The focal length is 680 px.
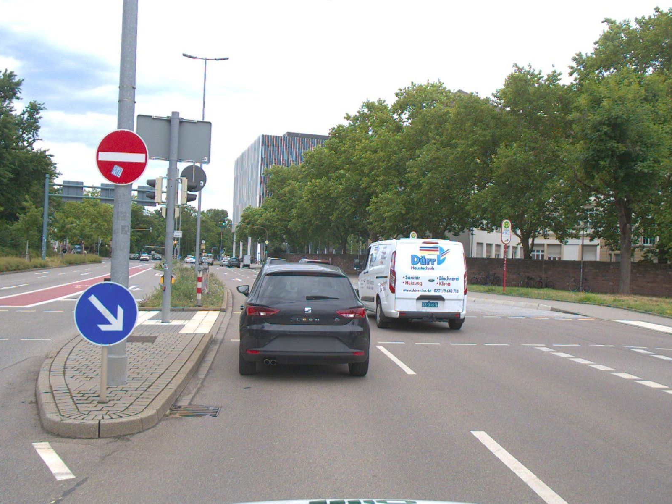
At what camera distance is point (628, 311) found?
896 inches

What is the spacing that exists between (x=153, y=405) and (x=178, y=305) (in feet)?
41.8

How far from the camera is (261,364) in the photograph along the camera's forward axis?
7.92m

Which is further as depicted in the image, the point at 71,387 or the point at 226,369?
the point at 226,369

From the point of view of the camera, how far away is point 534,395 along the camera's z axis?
27.0 ft

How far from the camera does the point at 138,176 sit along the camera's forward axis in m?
7.41

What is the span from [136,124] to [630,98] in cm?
2192

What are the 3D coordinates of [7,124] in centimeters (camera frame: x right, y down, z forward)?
(-3193, -1184, 6543)

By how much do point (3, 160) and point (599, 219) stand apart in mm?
54577

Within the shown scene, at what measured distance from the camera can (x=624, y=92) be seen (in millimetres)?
29799

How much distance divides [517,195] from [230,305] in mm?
34538

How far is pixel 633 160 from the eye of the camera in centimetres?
3010

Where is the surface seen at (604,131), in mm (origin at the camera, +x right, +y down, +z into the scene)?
(11410, -4871, 28957)

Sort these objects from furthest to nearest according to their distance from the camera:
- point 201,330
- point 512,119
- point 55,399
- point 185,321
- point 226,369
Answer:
1. point 512,119
2. point 185,321
3. point 201,330
4. point 226,369
5. point 55,399

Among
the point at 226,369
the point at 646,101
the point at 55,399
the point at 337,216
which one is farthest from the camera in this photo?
the point at 337,216

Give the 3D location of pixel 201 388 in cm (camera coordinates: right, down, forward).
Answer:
(-162, 157, 818)

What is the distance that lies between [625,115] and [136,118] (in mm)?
21308

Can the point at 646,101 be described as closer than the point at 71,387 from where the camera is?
No

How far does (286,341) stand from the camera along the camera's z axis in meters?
7.92

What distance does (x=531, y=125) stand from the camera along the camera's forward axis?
5380 cm

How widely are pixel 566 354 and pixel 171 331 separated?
780 centimetres

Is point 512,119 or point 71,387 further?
point 512,119

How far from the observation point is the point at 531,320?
18702 millimetres
